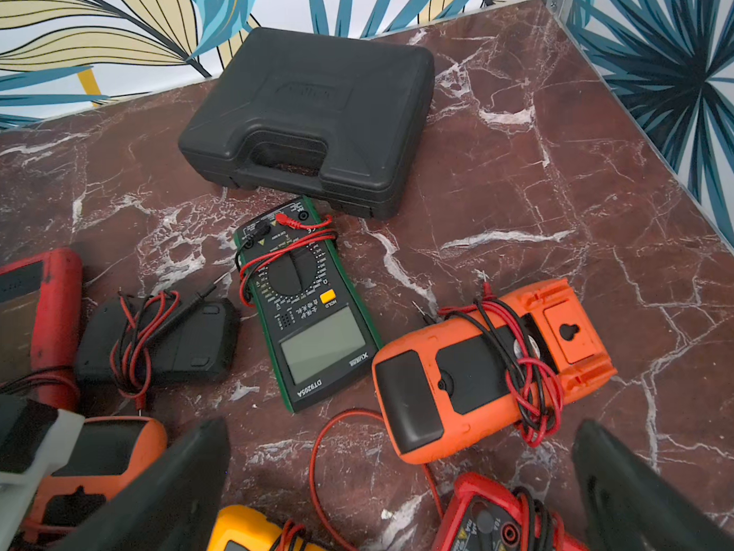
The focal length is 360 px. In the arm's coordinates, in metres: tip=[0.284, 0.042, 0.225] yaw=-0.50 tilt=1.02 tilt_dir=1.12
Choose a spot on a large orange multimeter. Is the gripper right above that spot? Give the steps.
Large orange multimeter: at (488, 378)
Going straight down, the gripper lands at: (418, 456)
Gap right in the picture ≈ 0.051 m
Gap up in the picture ≈ 0.045 m
Picture right, in the arm's axes = (cos(yaw), sin(yaw)) = (cos(-0.50), sin(-0.50)) = (0.878, -0.479)
Picture up, in the arm's axes = (-sin(yaw), cos(yaw)) = (0.479, 0.878)
Move = gap right × picture right + gap up × picture up = 0.051 × (0.878, -0.479) + 0.045 × (0.479, 0.878) = (0.066, 0.015) m
Target = tip + move = (0.284, 0.042) + (0.066, 0.015) = (0.350, 0.057) m
Distance to move = √(0.066² + 0.015²) = 0.068 m
Lined up (within 0.02 m)? 0.068 ≥ 0.02, so no
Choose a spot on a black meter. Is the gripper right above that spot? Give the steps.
Black meter: at (159, 338)
Going straight down, the gripper lands at: (418, 456)
Gap right in the picture ≈ -0.216 m
Gap up in the picture ≈ 0.079 m
Picture right, in the arm's axes = (cos(yaw), sin(yaw)) = (cos(-0.50), sin(-0.50)) = (0.878, -0.479)
Picture up, in the arm's axes = (-sin(yaw), cos(yaw)) = (0.479, 0.878)
Move = gap right × picture right + gap up × picture up = -0.216 × (0.878, -0.479) + 0.079 × (0.479, 0.878) = (-0.152, 0.173) m
Target = tip + move = (0.284, 0.042) + (-0.152, 0.173) = (0.132, 0.215) m
Distance to move = √((-0.152)² + 0.173²) = 0.230 m
Lined up (within 0.02 m)? 0.230 ≥ 0.02, so no
